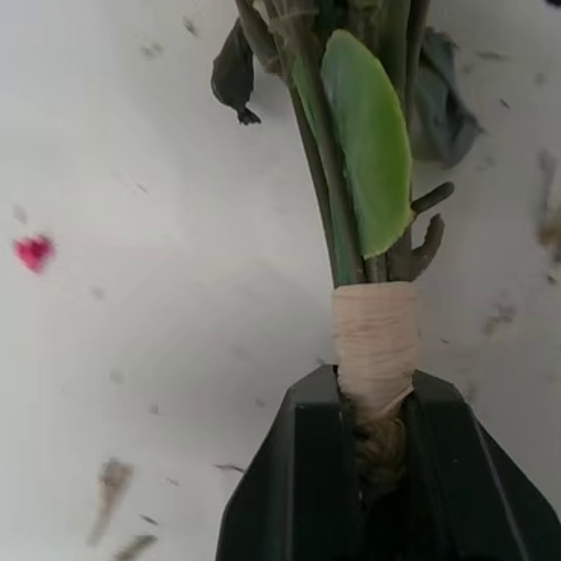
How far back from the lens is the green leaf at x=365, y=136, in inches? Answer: Maybe 3.1 in.
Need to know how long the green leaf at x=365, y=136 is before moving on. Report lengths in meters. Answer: 0.029 m end to end.
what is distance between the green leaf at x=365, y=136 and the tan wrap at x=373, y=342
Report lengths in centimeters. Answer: The distance is about 2.8 cm.
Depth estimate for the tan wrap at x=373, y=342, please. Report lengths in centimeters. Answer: It's 8.3 cm away.
